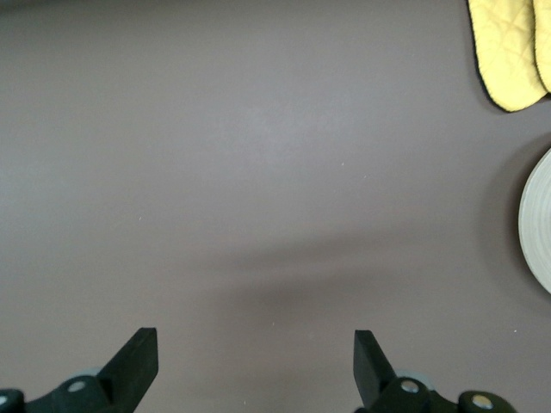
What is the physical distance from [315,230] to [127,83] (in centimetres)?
37.8

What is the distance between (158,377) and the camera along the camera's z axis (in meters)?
0.571

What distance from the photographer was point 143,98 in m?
0.527

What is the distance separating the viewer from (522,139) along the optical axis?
0.501m

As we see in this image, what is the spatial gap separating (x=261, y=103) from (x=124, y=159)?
0.239 m

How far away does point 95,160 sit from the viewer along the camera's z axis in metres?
0.541

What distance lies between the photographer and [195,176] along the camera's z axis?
1.751 feet

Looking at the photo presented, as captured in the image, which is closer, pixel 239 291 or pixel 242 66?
pixel 242 66

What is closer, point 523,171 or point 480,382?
point 523,171

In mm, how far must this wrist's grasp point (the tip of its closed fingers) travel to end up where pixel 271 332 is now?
411

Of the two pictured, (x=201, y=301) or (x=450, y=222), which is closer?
(x=450, y=222)

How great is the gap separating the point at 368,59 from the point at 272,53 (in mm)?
147

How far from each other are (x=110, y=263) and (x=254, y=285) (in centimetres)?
24.5

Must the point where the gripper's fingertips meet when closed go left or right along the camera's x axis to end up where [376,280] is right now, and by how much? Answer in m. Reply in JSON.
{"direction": "right", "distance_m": 0.167}

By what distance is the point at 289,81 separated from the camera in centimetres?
51.1

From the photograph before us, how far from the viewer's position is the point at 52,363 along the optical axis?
580 mm

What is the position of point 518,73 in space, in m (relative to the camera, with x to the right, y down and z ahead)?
(0.345, -0.196, 0.474)

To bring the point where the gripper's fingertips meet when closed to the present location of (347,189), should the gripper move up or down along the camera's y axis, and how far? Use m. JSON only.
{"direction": "up", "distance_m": 0.094}

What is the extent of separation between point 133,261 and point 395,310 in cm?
43.6

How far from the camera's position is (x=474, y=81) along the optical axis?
496mm

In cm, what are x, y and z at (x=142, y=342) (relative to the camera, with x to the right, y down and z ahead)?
(-5.5, 5.4, 13.5)

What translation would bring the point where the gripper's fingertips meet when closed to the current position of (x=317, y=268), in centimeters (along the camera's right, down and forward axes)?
(7.3, 3.2, 37.1)

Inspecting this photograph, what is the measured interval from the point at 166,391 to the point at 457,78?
693mm

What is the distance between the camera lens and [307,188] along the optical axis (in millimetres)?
524

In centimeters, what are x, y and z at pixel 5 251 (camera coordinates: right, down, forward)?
(-46.5, 7.1, 56.5)
